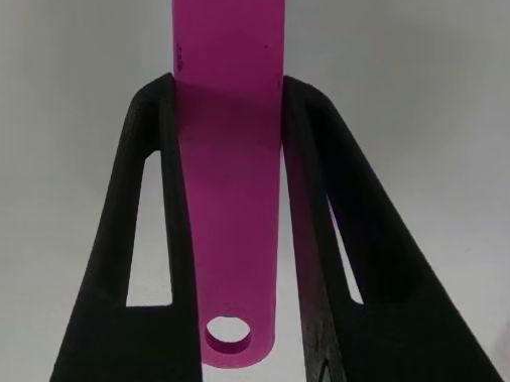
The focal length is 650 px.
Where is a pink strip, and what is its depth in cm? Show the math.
Pixel: (228, 22)
Endpoints: (174, 69), (282, 69)
Apparent span = 282 - 174 = 108 px
Physical span: about 1.9 cm
Depth = focal length * physical span / apparent span = 650 * 1.9 / 108 = 11.4 cm
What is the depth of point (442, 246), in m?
0.174
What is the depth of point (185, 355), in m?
0.074
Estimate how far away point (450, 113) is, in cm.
16.3
